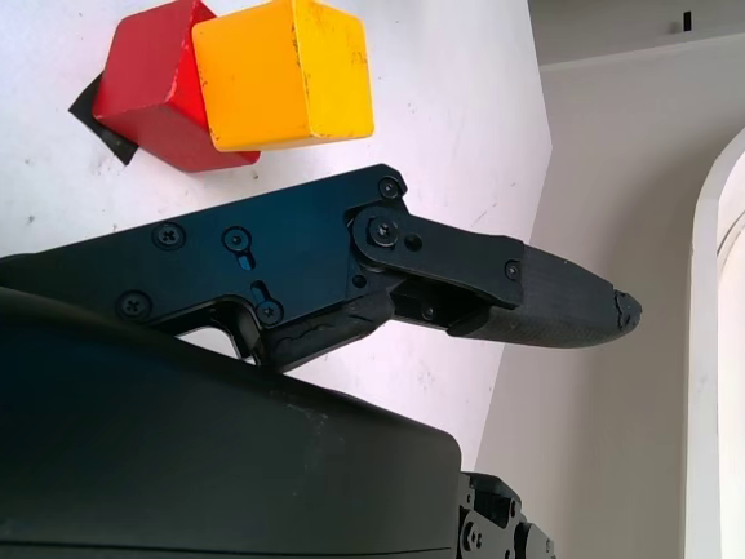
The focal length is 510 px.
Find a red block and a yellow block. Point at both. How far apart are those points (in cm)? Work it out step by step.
Red block: pixel (150, 97), depth ≈ 19.1 cm
Yellow block: pixel (282, 63), depth ≈ 17.7 cm
Offset across the image ≈ 5.4 cm
Depth offset = 19.1 − 17.7 = 1.4 cm
Distance = √(offset across the image² + depth offset²) = √(5.4² + 1.4²) = 5.6 cm
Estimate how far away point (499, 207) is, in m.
0.745
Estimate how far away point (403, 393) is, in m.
0.508
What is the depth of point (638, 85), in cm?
122.2
